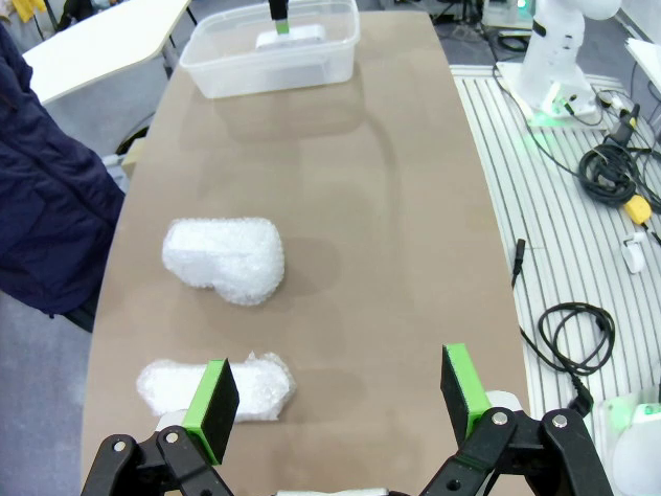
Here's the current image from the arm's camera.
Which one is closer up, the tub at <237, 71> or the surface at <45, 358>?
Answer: the tub at <237, 71>
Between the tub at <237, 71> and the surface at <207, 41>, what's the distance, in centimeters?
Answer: 16.8 centimeters
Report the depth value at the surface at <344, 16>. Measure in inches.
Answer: 26.4 inches
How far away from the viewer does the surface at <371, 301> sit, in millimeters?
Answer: 468 millimeters
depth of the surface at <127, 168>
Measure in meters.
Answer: 1.592 meters
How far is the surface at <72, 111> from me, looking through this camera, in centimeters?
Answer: 230.7 centimeters
